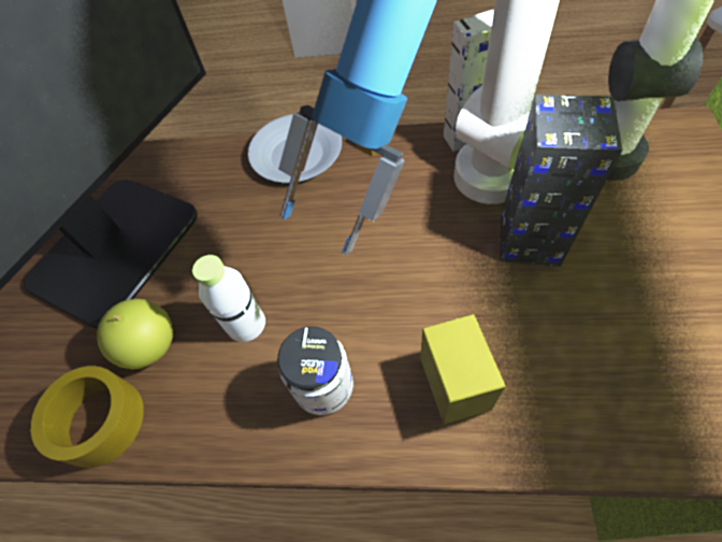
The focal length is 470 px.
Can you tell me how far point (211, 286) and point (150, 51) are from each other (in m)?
0.35

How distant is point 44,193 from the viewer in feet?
1.78

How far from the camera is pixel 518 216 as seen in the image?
530mm

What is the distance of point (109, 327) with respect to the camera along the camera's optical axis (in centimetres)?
52.2

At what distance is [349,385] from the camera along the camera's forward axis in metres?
0.51

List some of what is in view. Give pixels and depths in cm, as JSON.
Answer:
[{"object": "jar", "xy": [315, 370], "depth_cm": 45.3}, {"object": "box", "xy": [558, 175], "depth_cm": 46.8}, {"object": "block", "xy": [460, 369], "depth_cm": 45.5}]

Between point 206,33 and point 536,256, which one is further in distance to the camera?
point 206,33

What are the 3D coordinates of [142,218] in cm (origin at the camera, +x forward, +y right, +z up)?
(68.7, -32.4, 7.7)

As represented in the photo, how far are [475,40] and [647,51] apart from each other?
0.18m

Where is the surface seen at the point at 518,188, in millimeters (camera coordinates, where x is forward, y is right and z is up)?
(522, 172, 90)

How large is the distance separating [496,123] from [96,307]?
561mm

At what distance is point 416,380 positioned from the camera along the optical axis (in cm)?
54.0

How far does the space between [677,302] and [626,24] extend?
216.4 cm

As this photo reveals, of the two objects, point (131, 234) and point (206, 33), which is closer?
point (131, 234)

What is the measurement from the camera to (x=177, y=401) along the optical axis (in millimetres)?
548

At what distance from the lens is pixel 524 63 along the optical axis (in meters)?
0.49

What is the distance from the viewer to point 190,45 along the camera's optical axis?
668 mm
